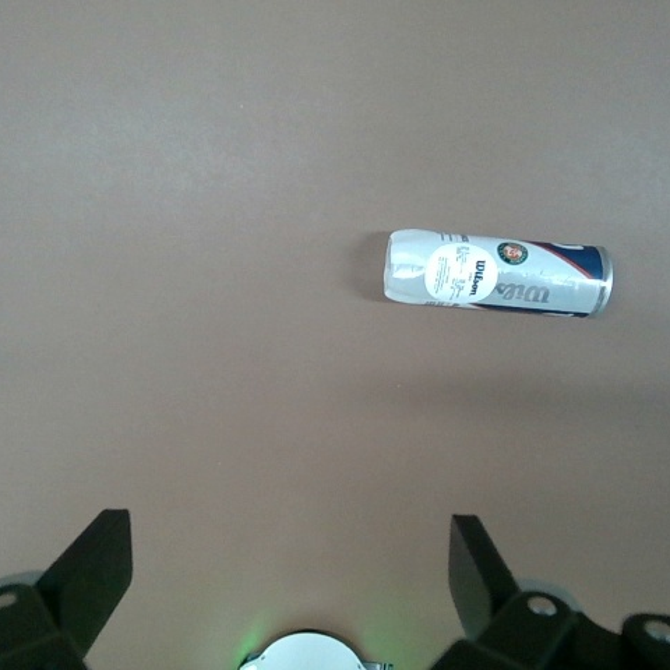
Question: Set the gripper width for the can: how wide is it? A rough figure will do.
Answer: Approx. 3 in.

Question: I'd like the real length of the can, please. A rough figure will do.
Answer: Approx. 9 in.

